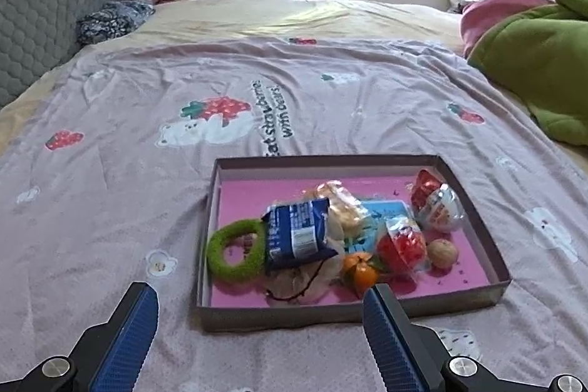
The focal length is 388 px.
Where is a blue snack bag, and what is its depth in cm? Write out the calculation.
Location: (298, 232)
Opposite edges: (292, 203), (302, 265)
Span in pixels = √((302 − 292)² + (265 − 203)²) = 63 px
Physical span ≈ 5.9 cm
Depth = focal length × physical span / span in pixels = 388 × 5.9 / 63 = 36.3 cm
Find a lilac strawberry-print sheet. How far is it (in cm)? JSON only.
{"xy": [144, 148], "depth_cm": 54.6}
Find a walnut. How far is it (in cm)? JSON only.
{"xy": [443, 254], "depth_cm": 35.2}
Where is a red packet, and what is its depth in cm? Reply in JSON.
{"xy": [402, 244], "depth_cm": 33.6}
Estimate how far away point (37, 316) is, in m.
0.31
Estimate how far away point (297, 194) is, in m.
0.47
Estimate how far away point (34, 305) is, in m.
0.32
